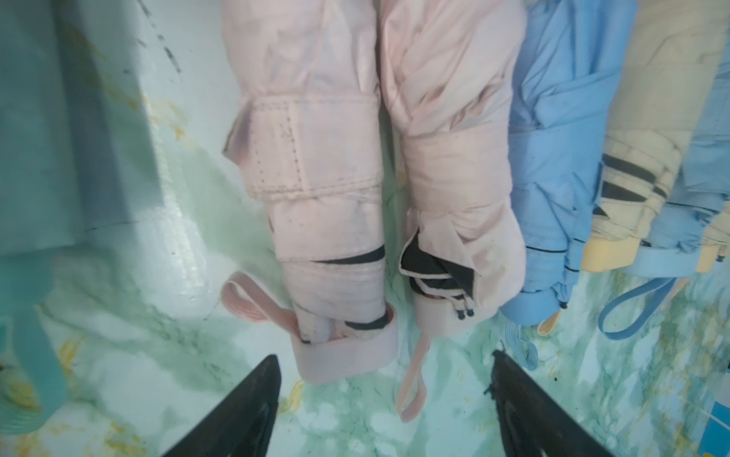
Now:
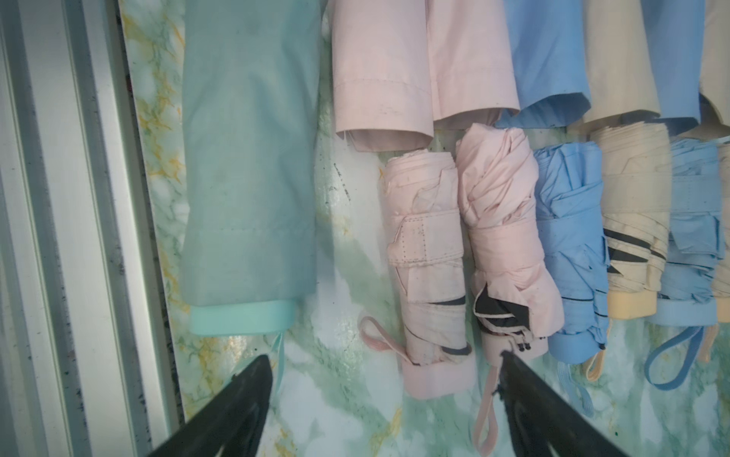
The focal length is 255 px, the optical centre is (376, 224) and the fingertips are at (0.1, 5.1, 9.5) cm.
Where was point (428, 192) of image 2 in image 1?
[294, 44]
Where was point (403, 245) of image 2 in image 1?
[258, 159]
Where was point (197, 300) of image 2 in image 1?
out of view
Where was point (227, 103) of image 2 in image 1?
out of view
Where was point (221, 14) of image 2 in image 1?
out of view
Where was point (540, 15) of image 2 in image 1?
out of view
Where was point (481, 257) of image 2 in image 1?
[415, 186]
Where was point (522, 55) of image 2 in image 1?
out of view
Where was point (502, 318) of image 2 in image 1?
[437, 279]
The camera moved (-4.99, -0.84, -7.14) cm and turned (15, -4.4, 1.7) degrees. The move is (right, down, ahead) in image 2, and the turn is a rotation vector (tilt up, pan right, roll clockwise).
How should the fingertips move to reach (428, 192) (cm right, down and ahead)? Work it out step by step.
Match in image 1: (294, 44)
Lens distortion: small
Corrected for the turn = (294, 44) rotated by (-15, 4.4, -1.7) degrees = (321, 134)
Shift in x = 321 - 428 = -107 px
Pixels from centre = 321 - 376 = -55 px
Depth = (focal length · move right - pixels from centre · move ahead) / shift = (255 · (-4.99) - (-55) · (-7.14)) / (-107) = (-1272.45 - 392.7) / (-107) = -1665.15 / (-107) = 15.6 cm
Right of the camera ≈ 3.1 cm
Down from the camera ≈ -1.8 cm
From the fingertips = (right, down, depth) - fingertips = (3.1, -1.8, 15.6) - (0.1, 5.1, 9.5) = (3.0, -6.9, 6.1) cm
Between the fingers? no
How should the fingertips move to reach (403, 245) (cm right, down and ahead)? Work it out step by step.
Match in image 1: (258, 159)
Lens distortion: small
Corrected for the turn = (258, 159) rotated by (-15, 4.4, -1.7) degrees = (283, 231)
Shift in x = 283 - 403 = -120 px
Pixels from centre = 283 - 376 = -93 px
Depth = (focal length · move right - pixels from centre · move ahead) / shift = (255 · (-4.99) - (-93) · (-7.14)) / (-120) = (-1272.45 - 664.02) / (-120) = -1936.47 / (-120) = 16.1 cm
Right of the camera = (x - centre x) · depth / focal length = (403 - 376) · 16.1 / 255 = 1.7 cm
Down from the camera = (y - centre y) · depth / focal length = (245 - 224) · 16.1 / 255 = 1.3 cm
From the fingertips = (right, down, depth) - fingertips = (1.7, 1.3, 16.1) - (0.1, 5.1, 9.5) = (1.6, -3.8, 6.6) cm
Between the fingers? no
